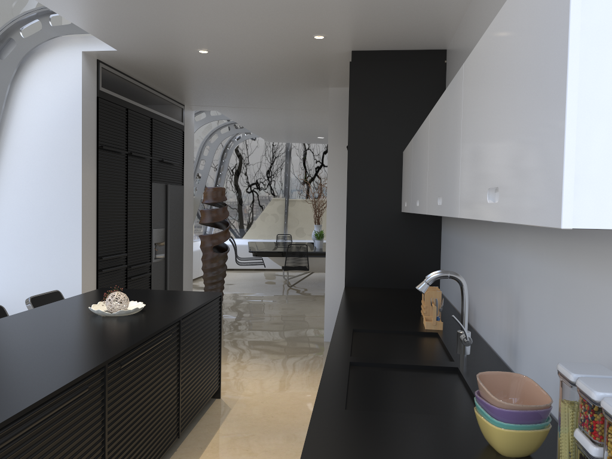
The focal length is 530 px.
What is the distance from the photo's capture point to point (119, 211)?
5.48m

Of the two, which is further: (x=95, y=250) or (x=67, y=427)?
(x=95, y=250)

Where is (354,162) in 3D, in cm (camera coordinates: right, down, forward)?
(42, -58, 459)

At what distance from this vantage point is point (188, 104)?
23.5 feet

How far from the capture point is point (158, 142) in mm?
6418

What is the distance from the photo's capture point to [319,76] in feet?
18.0

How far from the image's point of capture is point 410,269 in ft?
15.0

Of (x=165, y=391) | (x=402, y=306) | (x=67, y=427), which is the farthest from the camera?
(x=402, y=306)

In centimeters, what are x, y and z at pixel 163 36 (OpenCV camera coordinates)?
(-115, -156, 429)

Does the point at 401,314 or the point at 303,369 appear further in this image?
the point at 303,369

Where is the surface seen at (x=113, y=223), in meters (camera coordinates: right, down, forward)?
(-1.95, -0.06, 5.38)

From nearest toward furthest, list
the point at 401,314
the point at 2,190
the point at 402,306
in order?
the point at 401,314, the point at 402,306, the point at 2,190

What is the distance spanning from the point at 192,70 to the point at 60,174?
1.64m

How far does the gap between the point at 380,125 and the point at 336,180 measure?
5.05ft

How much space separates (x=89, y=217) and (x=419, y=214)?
3.02 metres

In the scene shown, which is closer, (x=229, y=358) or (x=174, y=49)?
(x=174, y=49)

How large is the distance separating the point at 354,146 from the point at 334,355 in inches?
98.6

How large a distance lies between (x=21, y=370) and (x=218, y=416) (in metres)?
1.96

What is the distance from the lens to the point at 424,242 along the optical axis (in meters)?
4.55

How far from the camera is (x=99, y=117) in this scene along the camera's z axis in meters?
5.05

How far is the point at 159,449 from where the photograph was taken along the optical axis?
9.86ft

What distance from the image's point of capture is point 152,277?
20.7ft

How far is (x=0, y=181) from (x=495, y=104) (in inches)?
192
